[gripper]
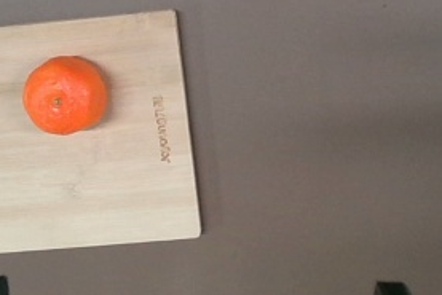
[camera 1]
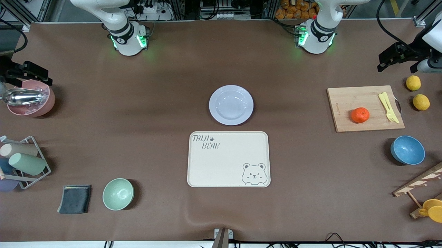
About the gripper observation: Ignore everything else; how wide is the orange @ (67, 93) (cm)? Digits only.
7.8
